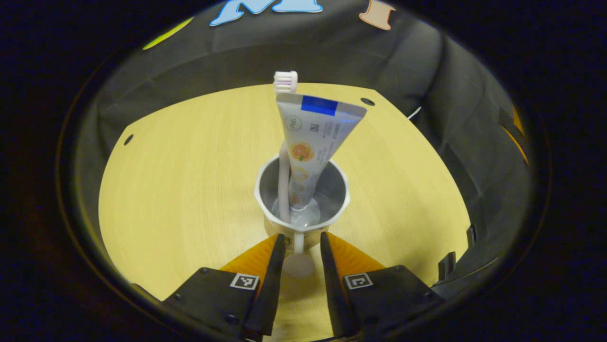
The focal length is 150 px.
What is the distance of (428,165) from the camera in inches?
13.26

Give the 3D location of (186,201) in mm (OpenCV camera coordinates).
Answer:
(-213, 54, 213)

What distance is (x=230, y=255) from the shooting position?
182 millimetres

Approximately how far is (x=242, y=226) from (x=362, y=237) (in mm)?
194

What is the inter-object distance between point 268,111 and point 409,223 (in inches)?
17.52

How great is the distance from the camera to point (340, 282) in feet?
0.20

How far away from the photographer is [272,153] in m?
0.29

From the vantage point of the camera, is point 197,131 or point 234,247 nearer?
point 234,247

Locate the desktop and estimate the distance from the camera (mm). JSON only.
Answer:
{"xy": [179, 180], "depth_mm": 229}

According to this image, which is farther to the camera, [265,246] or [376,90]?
[376,90]

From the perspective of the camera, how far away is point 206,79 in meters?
0.36

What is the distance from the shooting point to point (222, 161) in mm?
265

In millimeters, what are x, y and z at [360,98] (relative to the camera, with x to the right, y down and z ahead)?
(216, -328, 473)

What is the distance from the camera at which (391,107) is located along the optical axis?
48.3 centimetres

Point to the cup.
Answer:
(345, 192)

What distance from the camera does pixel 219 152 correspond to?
0.27 metres

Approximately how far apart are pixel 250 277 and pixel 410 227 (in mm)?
306

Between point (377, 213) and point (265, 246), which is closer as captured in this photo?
point (265, 246)

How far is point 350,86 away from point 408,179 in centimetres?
49.2
